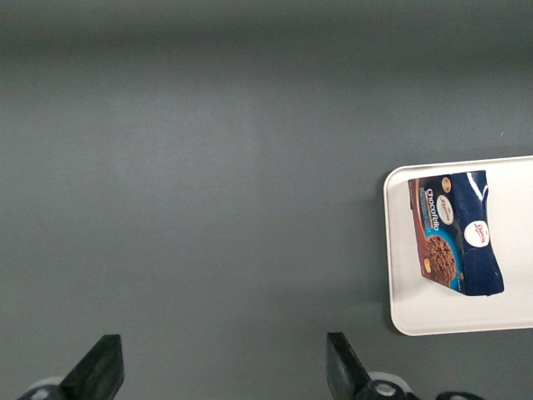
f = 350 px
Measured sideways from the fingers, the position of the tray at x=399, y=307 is 0.229 m to the right.
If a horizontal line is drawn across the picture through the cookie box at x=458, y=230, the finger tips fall below it.
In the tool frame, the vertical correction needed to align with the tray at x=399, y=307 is 0.123 m down.
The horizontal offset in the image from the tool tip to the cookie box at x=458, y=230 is 0.230 m to the right.
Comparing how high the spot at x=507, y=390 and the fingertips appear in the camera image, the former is lower.
